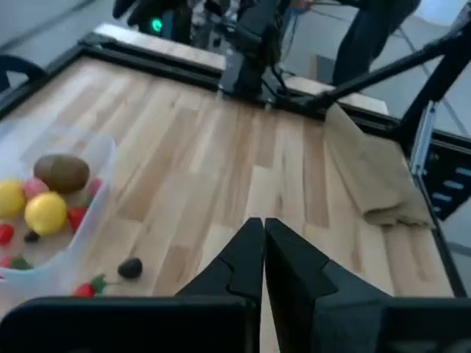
- the small strawberry at pixel [77, 212] sideways correction: left 20.8 cm
- the small red berry at pixel [0, 233] sideways correction: left 27.5 cm
- gripper approach offset of the small red berry at pixel [0, 233]: 20.8 cm
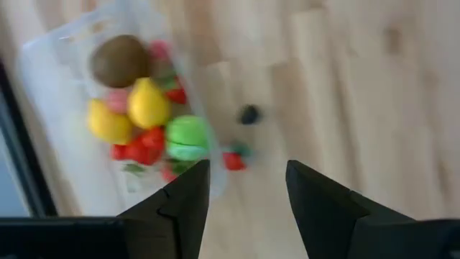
- the brown kiwi sideways correction: left 12.7 cm
- the small red tomato at pixel [233, 162] sideways correction: left 0.8 cm
- gripper approach offset of the brown kiwi: 15.6 cm
